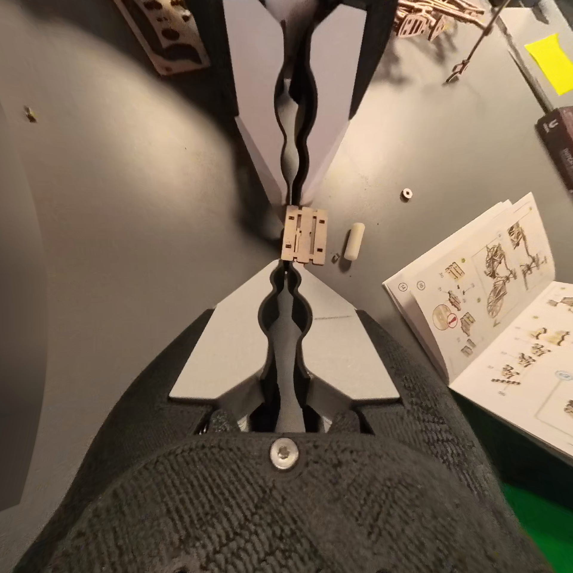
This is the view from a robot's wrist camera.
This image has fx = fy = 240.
Question: Is the spot at pixel x=124, y=248 or is the spot at pixel x=390, y=296 the farther one from the camera?
A. the spot at pixel x=390, y=296 B. the spot at pixel x=124, y=248
Answer: A

Question: Need depth of the spot at pixel x=544, y=340 from the camera.
A. 180 mm B. 320 mm
Answer: A

Question: For this image, determine the depth of the spot at pixel x=266, y=328.
A. 164 mm B. 105 mm C. 255 mm
Answer: B

Question: What is the Euclidean distance between the spot at pixel x=168, y=197 and the spot at pixel x=220, y=386?
A. 134 mm B. 70 mm C. 19 mm D. 36 mm
Answer: A

